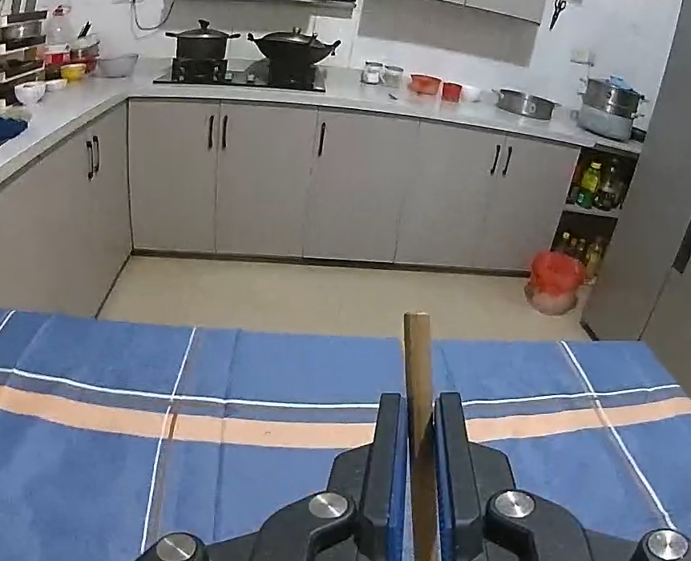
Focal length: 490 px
Find the depth of the surface at column 617, row 319. Use a full sentence. The surface at column 617, row 319 is at a depth of 1.74 m.
How far off is the surface at column 521, row 59 from the surface at column 91, row 170? Use a full sentence. Between the surface at column 91, row 170 and the surface at column 521, row 59, the distance is 2.08 m.
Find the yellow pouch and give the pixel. This photo doesn't show any yellow pouch.
Point to a blue plaid cloth. column 103, row 467
